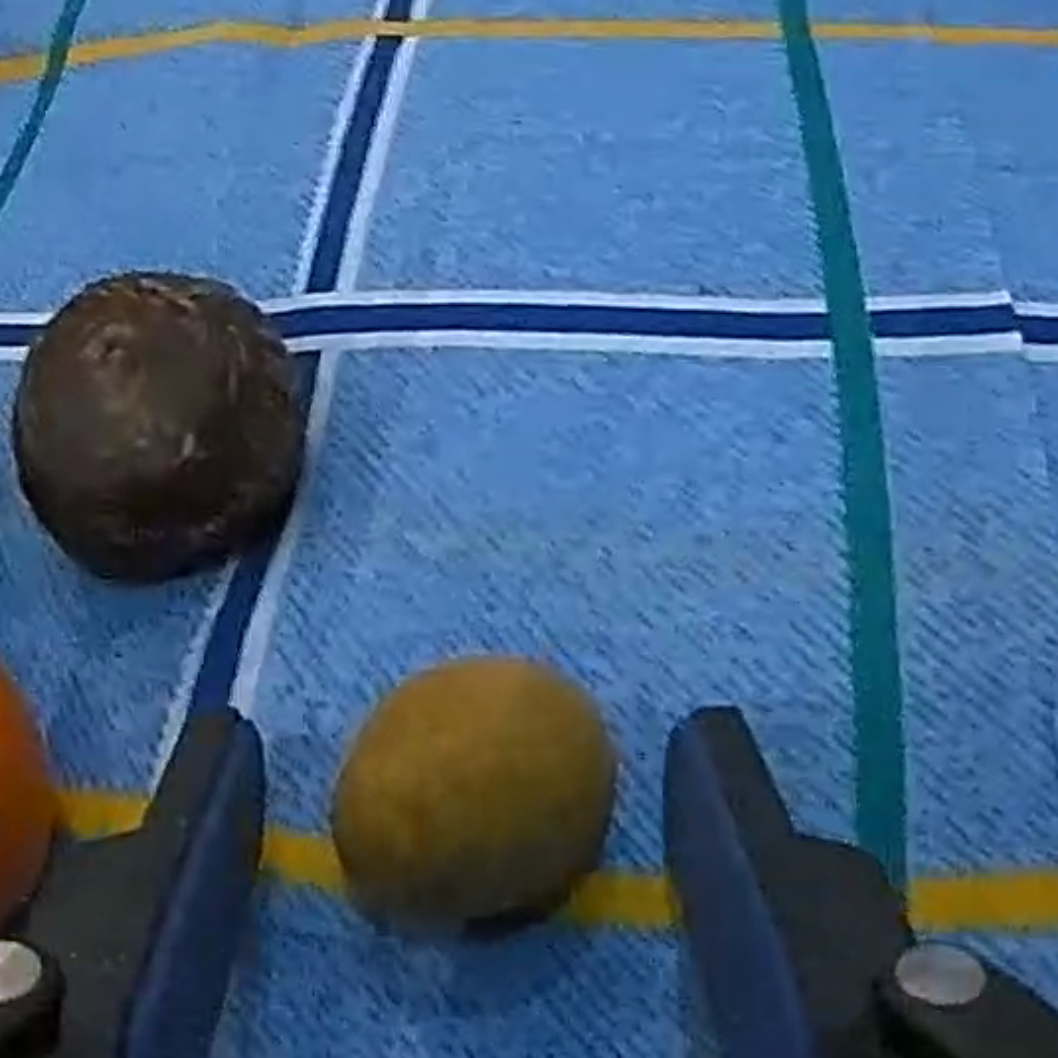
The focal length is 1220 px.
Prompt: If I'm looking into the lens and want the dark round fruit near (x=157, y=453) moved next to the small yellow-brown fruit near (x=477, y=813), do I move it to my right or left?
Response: left

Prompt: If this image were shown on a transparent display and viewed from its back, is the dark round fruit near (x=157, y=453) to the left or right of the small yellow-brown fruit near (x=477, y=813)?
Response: right

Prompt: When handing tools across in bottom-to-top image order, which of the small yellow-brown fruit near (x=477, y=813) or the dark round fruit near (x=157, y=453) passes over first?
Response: the small yellow-brown fruit

